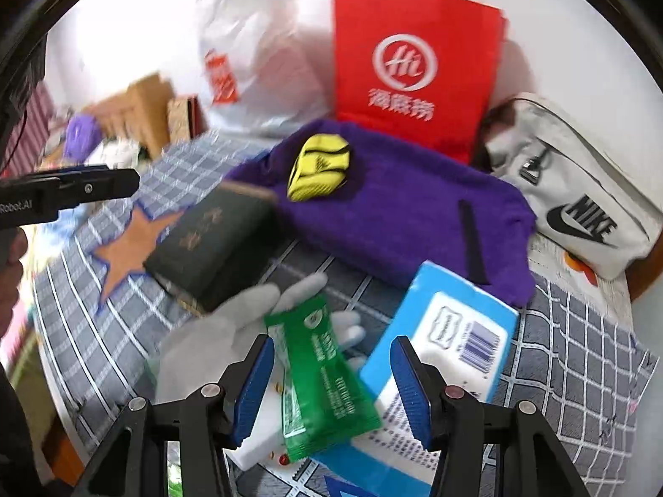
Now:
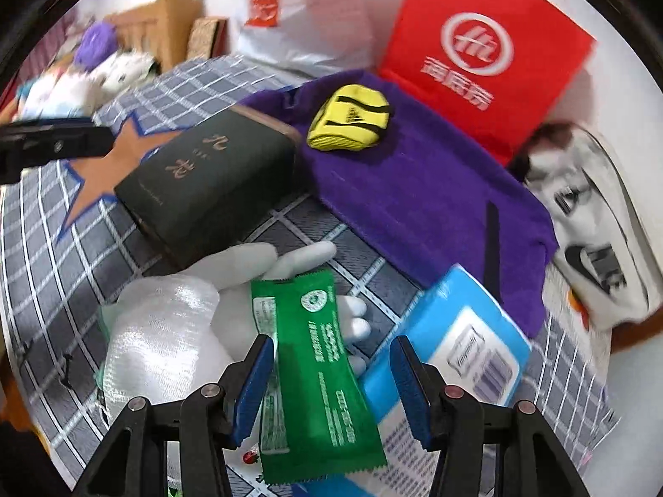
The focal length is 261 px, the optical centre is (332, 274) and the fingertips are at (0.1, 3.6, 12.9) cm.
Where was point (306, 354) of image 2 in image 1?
[311, 359]
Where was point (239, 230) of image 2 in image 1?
[247, 279]
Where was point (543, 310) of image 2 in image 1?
[533, 279]
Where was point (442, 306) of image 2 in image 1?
[416, 296]
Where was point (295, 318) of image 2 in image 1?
[300, 336]
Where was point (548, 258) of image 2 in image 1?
[530, 231]
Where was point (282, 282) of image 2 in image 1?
[288, 312]
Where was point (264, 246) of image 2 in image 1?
[268, 287]
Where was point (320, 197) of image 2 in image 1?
[308, 240]
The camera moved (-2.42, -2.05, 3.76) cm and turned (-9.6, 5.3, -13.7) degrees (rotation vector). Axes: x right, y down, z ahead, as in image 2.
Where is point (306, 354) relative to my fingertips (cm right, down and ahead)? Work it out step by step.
Match in image 1: (311, 359)
Lens distortion: small
Corrected for the turn = (311, 359) rotated by (9.6, -5.3, 13.7) degrees = (274, 304)
Disparity in y = 304 − 354 = -50 px
Pixels from centre = 304 − 274 = 30 px
Depth = (focal length × move down − pixels from centre × move ahead) ÷ disparity = (261 × (-2.05) − 30 × 3.76) ÷ (-50) = (-535.05 − 112.8) ÷ (-50) = -647.85 ÷ (-50) = 13.0 cm
Right of the camera = (x − centre x) × depth ÷ focal length = (306 − 332) × 13.0 ÷ 261 = -1.3 cm
Down from the camera = (y − centre y) × depth ÷ focal length = (354 − 274) × 13.0 ÷ 261 = 4.0 cm
From the fingertips = (right, down, depth) − fingertips = (-1.3, 4.0, 13.0) − (0.1, 3.6, 12.9) = (-1.4, 0.4, 0.1) cm
Is that point where the fingertips would close? yes
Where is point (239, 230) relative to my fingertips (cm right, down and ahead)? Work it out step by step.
Match in image 1: (247, 279)
Lens distortion: too large to triangulate
Estimated depth ≈ 17.7 cm
Right of the camera ≈ -6.6 cm
Down from the camera ≈ -3.2 cm
From the fingertips = (right, down, depth) − fingertips = (-6.6, -3.2, 17.7) − (0.1, 3.6, 12.9) = (-6.7, -6.8, 4.8) cm
Is that point where the fingertips would close? no
